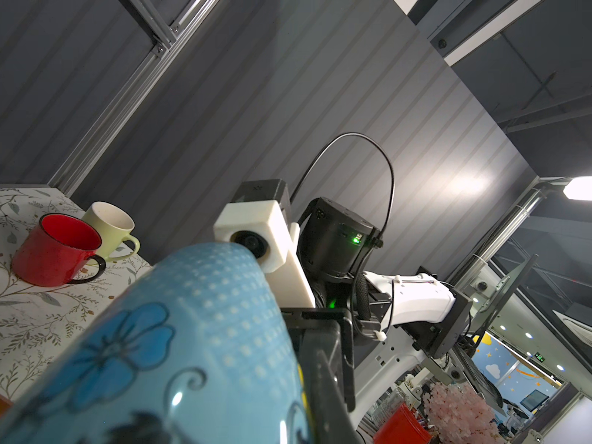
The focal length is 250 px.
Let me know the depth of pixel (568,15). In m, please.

1.808 m or so.

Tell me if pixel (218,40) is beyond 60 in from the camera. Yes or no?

no

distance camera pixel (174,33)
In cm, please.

Maybe 62.4 cm.

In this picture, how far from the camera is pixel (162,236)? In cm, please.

Estimated at 70.9 cm.

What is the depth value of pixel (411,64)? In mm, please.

About 685 mm from the camera.

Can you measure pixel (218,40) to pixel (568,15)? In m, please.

About 2.676 m, straight-line.

